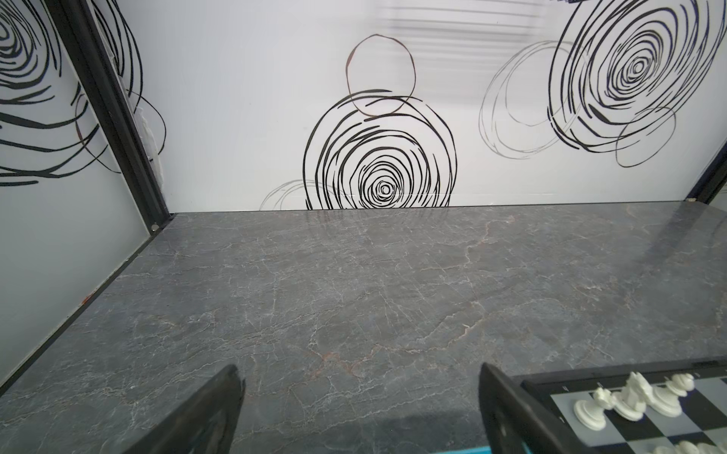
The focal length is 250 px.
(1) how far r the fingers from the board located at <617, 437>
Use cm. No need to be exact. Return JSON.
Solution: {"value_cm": 22}
